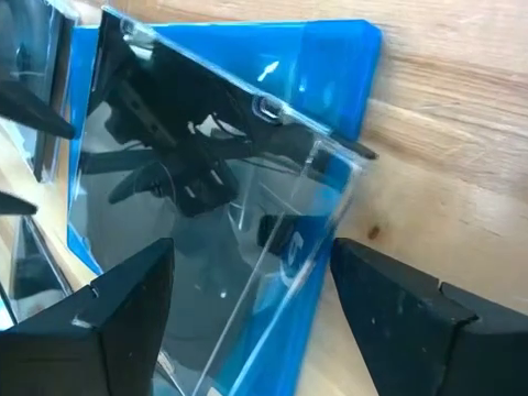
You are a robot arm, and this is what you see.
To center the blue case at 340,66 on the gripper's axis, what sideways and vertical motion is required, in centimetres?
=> Go 2.1 cm right and 5.5 cm up.
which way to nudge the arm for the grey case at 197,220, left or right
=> It's left for the grey case at 197,220.
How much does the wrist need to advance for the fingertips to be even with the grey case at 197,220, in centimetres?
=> I'd say 3.2 cm.
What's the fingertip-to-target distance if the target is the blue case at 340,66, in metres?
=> I'd put it at 0.060 m.
